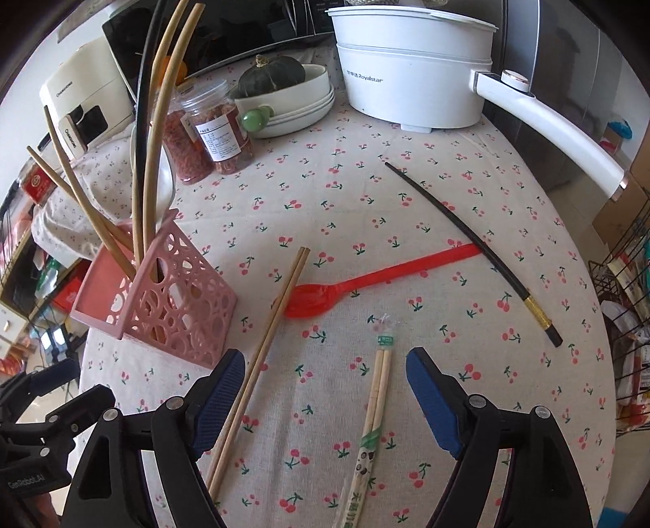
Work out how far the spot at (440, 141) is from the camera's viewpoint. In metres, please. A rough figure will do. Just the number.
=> 0.26
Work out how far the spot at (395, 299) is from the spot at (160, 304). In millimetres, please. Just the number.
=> 155
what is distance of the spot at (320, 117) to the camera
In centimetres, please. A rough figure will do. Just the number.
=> 30
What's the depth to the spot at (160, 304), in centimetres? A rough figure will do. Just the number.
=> 11
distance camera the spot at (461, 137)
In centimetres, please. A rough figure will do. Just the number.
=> 26
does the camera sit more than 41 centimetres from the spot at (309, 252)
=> No.
